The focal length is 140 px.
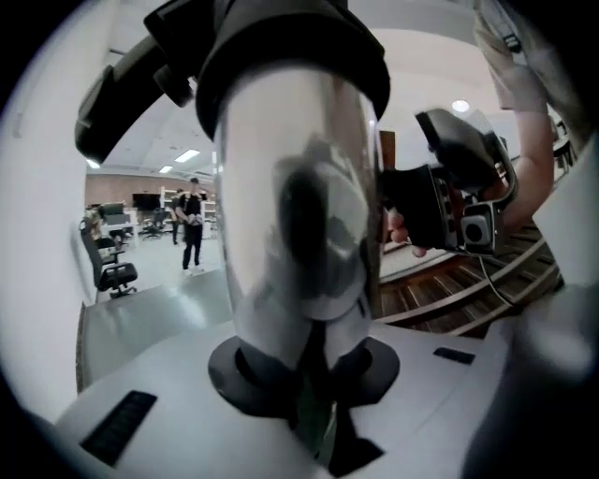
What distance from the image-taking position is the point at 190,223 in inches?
84.89

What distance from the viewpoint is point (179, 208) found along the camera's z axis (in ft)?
6.942

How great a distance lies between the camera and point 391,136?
0.386 metres

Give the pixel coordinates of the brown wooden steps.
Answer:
(449, 291)

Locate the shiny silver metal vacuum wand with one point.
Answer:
(299, 188)
